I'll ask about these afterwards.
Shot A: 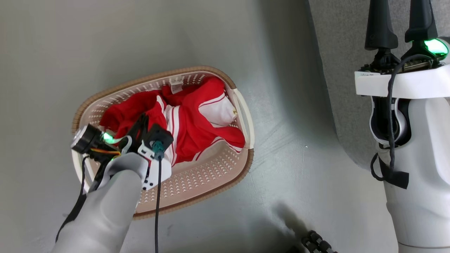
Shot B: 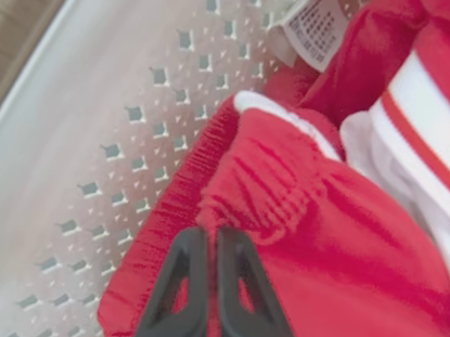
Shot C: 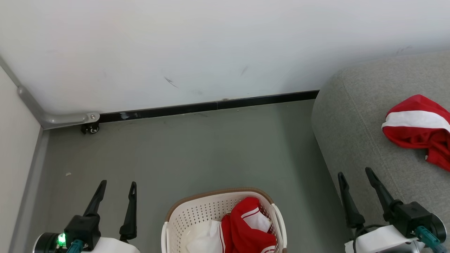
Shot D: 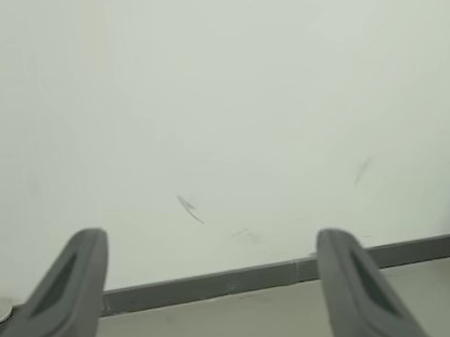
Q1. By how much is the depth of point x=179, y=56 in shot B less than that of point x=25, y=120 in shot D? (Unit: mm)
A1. 517 mm

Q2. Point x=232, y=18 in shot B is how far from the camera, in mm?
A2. roughly 186 mm

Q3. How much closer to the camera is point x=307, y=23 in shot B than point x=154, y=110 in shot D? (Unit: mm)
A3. 513 mm

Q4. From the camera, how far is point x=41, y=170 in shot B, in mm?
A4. roughly 155 mm

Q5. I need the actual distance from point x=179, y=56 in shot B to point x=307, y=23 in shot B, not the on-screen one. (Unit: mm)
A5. roughly 54 mm

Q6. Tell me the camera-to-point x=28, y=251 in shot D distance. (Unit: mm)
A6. roughly 779 mm

